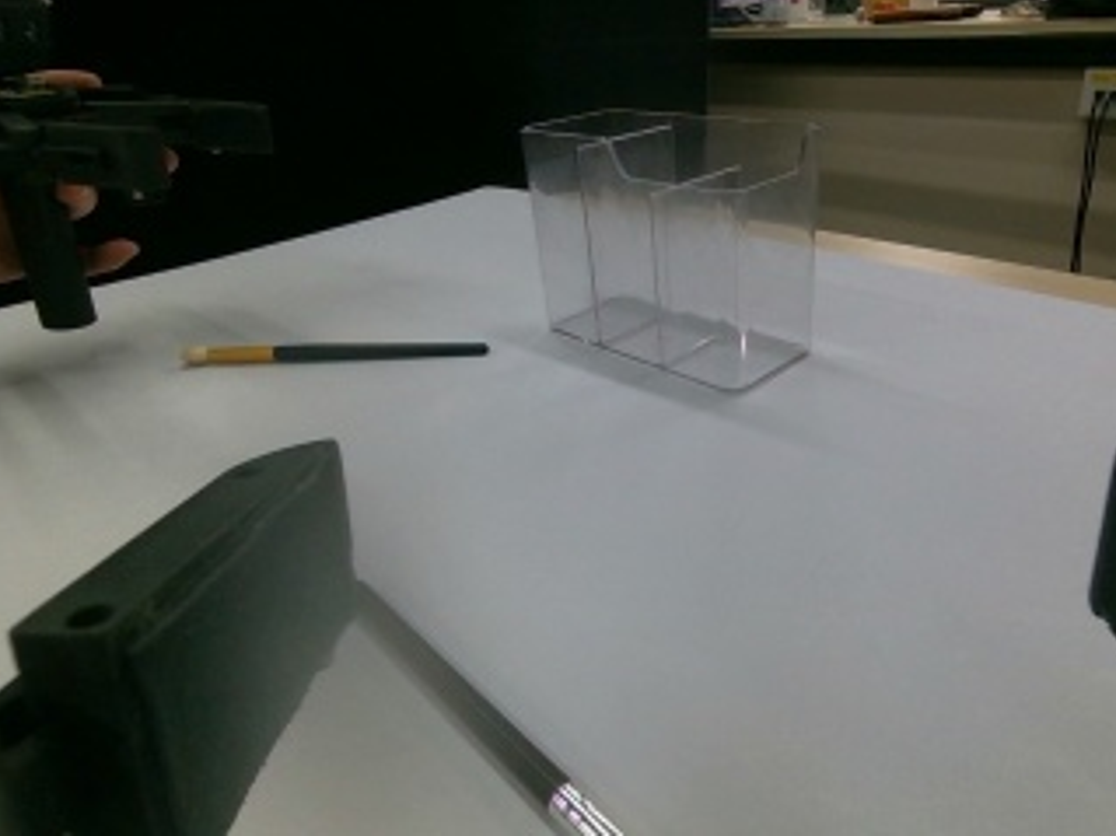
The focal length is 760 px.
Prompt: Camera-to-organizer range? Tell me briefly.
Response: The depth is 0.294 m.

Prompt: the organizer how wide
Tell me briefly.
Response: Maybe 0.129 m.

